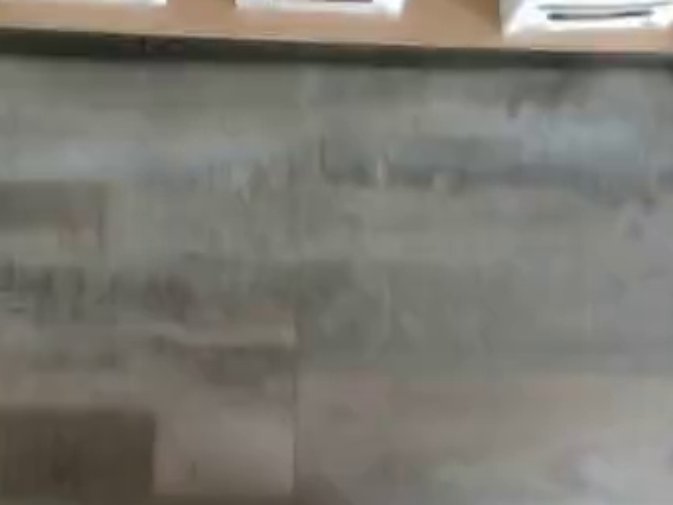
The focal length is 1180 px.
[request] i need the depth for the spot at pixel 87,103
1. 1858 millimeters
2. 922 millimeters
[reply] 2. 922 millimeters
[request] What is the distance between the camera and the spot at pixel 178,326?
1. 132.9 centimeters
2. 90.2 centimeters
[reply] 2. 90.2 centimeters
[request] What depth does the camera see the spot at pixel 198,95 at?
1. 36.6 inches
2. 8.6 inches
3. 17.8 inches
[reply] 1. 36.6 inches
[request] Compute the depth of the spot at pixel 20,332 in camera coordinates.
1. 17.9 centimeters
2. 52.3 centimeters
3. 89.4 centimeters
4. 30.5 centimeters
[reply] 3. 89.4 centimeters
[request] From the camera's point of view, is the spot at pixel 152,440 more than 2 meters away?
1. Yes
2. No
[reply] 2. No
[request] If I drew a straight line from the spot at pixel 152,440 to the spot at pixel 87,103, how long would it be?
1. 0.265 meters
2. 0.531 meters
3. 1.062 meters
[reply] 1. 0.265 meters
